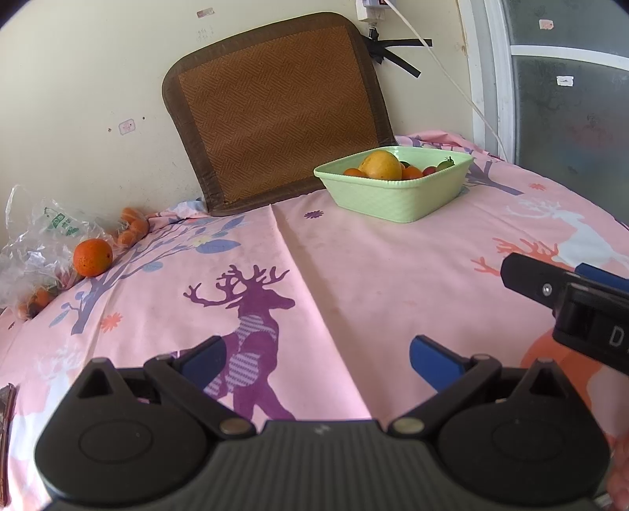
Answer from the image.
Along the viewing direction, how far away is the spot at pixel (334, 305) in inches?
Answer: 9.0in
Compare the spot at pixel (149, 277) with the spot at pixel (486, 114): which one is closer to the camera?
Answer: The spot at pixel (149, 277)
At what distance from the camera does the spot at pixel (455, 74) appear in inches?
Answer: 20.4in
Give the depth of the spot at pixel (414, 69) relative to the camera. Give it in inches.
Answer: 19.6in
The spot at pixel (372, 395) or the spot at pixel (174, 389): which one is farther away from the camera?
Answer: The spot at pixel (372, 395)
